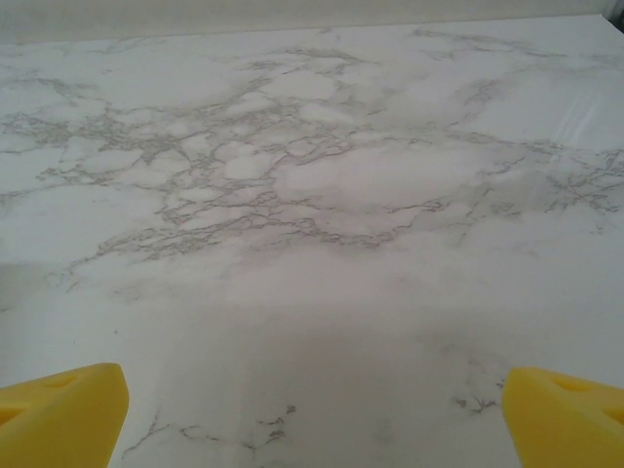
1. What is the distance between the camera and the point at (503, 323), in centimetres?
16.8
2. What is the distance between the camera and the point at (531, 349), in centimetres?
16.0
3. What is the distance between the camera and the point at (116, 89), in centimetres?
31.4
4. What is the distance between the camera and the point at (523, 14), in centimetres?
36.8
